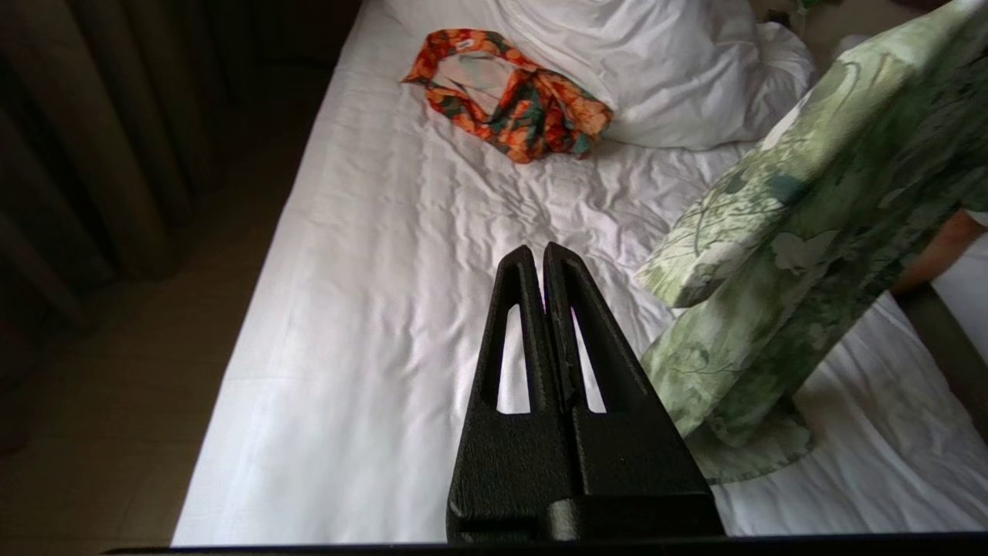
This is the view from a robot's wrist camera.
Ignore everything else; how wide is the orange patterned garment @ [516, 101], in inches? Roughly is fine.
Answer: Maybe 8 in.
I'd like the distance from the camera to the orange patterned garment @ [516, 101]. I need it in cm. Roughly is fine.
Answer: The camera is 100 cm from the orange patterned garment @ [516, 101].
